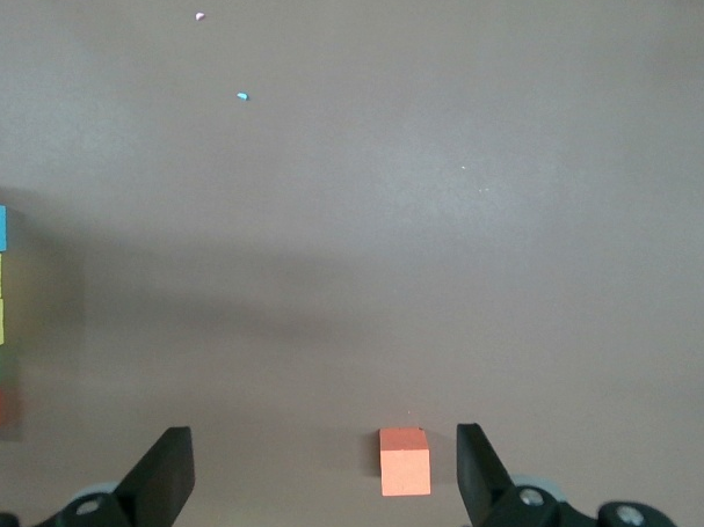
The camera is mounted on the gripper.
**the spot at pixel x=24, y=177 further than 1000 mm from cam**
no

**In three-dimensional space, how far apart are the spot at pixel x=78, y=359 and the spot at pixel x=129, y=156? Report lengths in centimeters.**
About 28.1 cm, straight-line.

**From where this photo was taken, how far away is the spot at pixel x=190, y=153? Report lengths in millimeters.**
Roughly 566 mm.

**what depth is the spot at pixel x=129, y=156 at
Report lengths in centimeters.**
That's 56.8 cm.

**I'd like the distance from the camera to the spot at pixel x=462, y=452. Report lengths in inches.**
Roughly 5.5 in.

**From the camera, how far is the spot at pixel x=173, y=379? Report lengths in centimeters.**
Maybe 60.2 cm.

